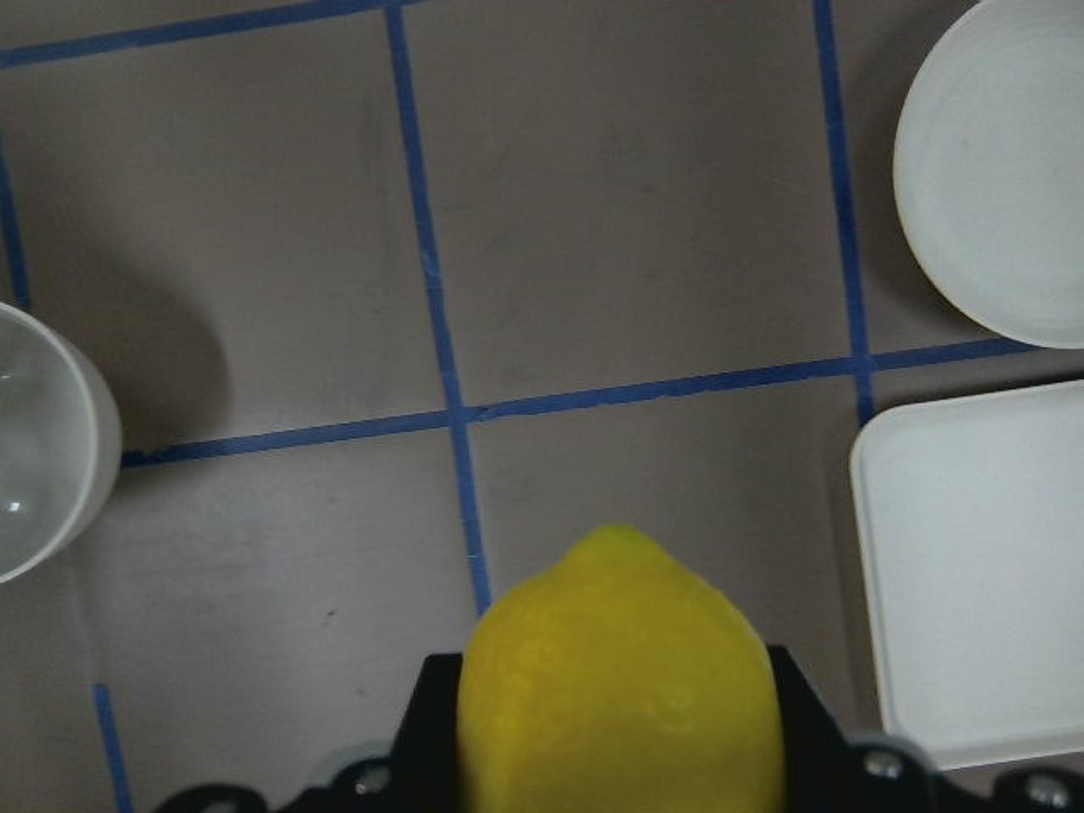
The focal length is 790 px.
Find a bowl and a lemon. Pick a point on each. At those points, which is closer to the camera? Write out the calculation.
Bowl: pixel (58, 407), depth ~ 46.8 cm
Lemon: pixel (619, 686), depth ~ 12.1 cm
Compare the depths: 12.1 < 46.8
Answer: lemon
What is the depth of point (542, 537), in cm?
47.1
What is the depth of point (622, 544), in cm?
14.5
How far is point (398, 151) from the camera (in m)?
0.450
